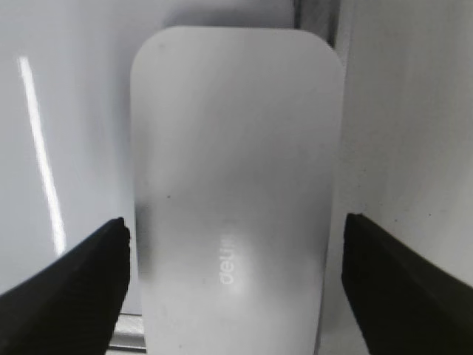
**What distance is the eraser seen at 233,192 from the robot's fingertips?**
2.1 cm.

